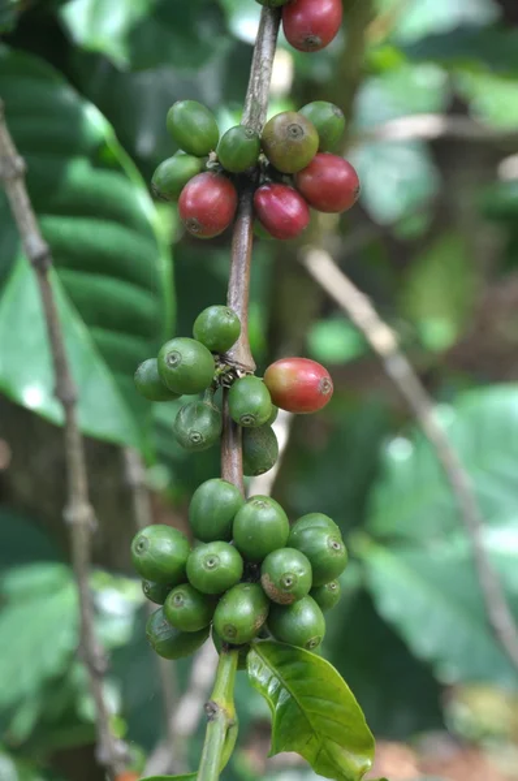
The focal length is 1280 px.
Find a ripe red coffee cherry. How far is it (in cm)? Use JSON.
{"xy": [207, 205], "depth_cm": 30.5}
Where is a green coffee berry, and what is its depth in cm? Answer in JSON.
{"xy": [260, 527], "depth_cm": 27.7}
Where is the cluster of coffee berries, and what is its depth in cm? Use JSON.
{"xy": [238, 573], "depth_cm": 28.0}
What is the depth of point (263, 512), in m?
0.277
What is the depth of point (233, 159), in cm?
30.5
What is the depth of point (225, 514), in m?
0.282
